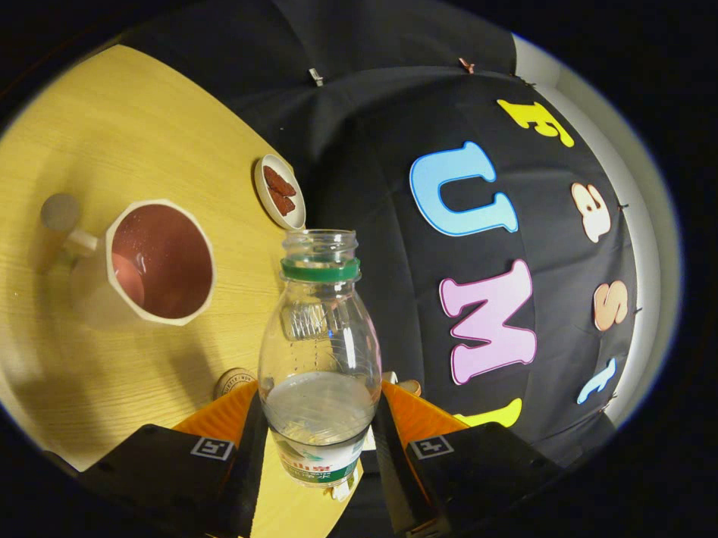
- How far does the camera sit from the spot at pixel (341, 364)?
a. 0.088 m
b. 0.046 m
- a.
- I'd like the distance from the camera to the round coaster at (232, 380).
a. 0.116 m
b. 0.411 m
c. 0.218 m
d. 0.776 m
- c.
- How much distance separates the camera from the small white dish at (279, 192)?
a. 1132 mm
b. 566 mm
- b.
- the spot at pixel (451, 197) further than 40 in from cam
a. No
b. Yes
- a.
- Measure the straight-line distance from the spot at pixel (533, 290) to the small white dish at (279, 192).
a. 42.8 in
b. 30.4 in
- b.
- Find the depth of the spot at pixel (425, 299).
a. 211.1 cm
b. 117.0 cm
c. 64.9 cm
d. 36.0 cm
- c.
